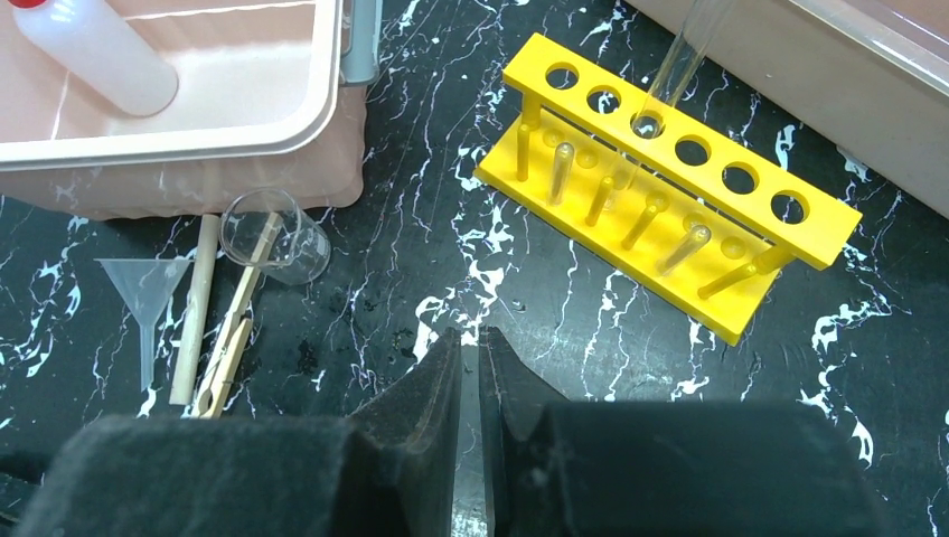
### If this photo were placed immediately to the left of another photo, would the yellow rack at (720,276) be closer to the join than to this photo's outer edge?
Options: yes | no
yes

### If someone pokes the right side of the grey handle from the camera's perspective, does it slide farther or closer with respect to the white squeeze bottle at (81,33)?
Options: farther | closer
closer

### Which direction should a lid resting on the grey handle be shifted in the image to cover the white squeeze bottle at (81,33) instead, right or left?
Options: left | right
left

